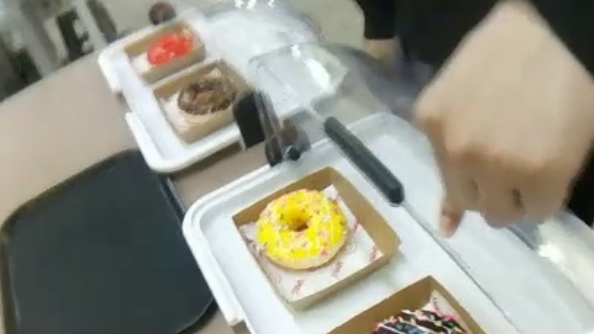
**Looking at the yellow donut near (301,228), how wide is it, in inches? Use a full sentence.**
The width across the yellow donut near (301,228) works out to 3.6in.

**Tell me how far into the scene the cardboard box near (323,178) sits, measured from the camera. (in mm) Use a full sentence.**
The cardboard box near (323,178) lies at roughly 589mm from the camera.

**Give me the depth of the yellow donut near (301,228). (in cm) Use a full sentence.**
Along the camera's viewing axis, the yellow donut near (301,228) is 55.4cm out.

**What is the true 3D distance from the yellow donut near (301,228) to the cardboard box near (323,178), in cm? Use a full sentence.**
The distance separating the yellow donut near (301,228) and the cardboard box near (323,178) is roughly 7.1cm.

